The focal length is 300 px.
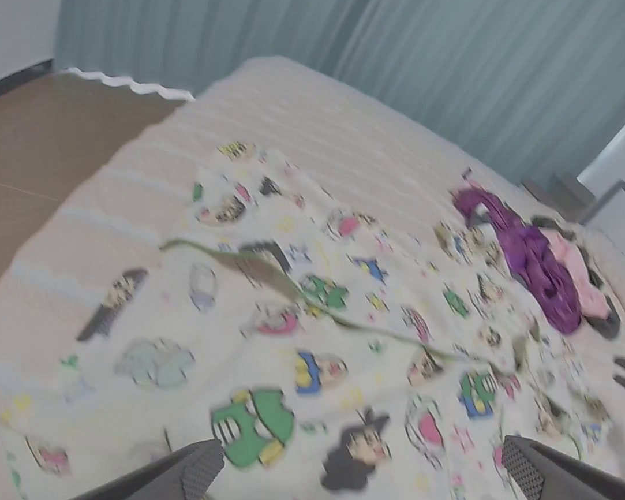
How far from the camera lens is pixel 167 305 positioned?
20.4cm

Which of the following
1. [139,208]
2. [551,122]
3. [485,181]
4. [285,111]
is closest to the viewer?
[139,208]

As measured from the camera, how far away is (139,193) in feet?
0.96

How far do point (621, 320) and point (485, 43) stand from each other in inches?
55.30

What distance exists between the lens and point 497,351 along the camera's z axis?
0.30m

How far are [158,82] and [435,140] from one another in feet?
4.83

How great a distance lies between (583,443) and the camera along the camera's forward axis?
225mm

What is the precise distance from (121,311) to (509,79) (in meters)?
1.86

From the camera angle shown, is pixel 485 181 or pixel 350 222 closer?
pixel 350 222

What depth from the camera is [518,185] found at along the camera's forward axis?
1703 millimetres

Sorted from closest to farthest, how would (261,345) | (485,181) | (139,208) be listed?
(261,345) → (139,208) → (485,181)

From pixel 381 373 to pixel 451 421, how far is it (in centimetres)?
7.4

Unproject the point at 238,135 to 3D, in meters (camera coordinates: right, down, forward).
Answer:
(-0.115, -0.174, 0.450)

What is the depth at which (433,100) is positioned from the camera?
142.7 cm

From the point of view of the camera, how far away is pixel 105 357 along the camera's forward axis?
6.46 inches

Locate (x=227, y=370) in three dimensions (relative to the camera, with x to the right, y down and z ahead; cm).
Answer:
(-5.4, 7.2, 17.2)

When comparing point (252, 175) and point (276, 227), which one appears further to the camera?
point (252, 175)

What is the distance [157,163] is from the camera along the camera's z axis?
33.9cm

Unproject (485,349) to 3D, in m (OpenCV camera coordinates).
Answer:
(0.191, 0.107, 0.283)

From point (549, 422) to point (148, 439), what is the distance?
1.249ft

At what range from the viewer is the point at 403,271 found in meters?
0.33

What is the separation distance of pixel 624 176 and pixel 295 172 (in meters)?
2.10

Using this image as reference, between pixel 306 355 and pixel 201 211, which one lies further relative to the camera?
pixel 201 211
